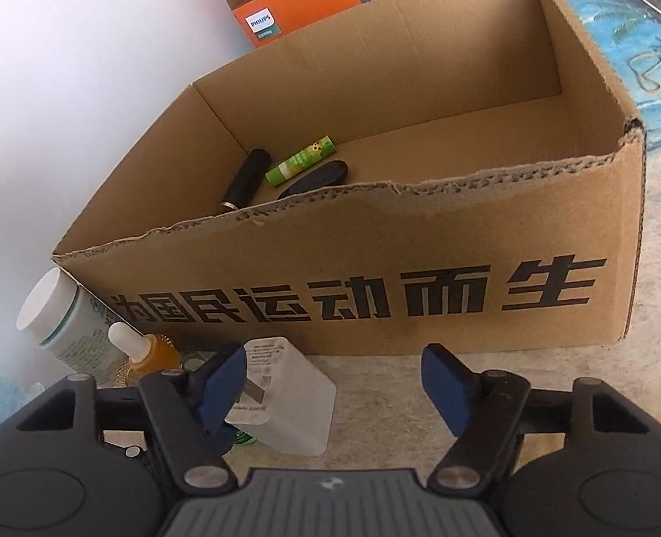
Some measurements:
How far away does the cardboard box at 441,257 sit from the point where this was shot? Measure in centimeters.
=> 14.1 cm
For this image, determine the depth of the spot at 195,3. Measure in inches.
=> 47.4 in
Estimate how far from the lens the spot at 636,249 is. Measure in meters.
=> 0.116 m
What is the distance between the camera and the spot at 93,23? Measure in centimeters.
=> 87.7 cm
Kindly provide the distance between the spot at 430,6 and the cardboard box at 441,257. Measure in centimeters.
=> 22.1 cm
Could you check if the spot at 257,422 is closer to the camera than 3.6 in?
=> no
